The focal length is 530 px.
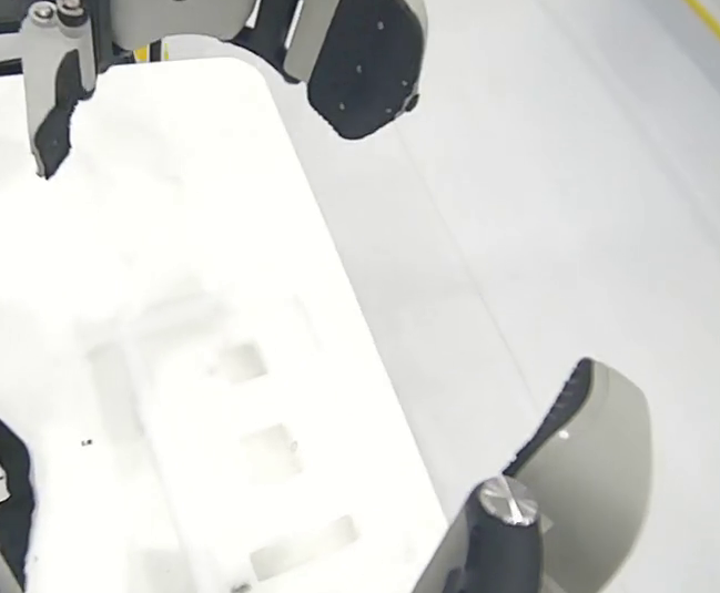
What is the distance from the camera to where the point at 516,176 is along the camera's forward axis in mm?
1843

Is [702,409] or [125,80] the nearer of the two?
[125,80]

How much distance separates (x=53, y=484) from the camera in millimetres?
402

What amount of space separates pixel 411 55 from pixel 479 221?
153.6 centimetres

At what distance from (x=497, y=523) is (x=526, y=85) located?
89.13 inches

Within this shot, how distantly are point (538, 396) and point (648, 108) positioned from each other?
1.477m

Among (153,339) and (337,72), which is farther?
(153,339)

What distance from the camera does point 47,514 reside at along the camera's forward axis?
0.389 metres

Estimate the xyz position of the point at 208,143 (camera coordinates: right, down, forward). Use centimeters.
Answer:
(-18.5, -18.5, 63.5)

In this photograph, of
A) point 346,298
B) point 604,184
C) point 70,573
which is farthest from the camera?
point 604,184

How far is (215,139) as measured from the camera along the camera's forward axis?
642 millimetres

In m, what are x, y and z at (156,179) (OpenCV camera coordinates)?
(-0.233, -0.136, 0.586)

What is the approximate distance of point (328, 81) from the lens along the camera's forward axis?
0.676ft

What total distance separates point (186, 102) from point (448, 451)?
3.138 ft

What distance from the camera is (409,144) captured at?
175.5cm

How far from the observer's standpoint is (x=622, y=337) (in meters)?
1.628

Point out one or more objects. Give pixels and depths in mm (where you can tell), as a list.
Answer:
- cable lock (13,494)
- tray (166,494): 431 mm

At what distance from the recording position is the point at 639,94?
2.349 meters
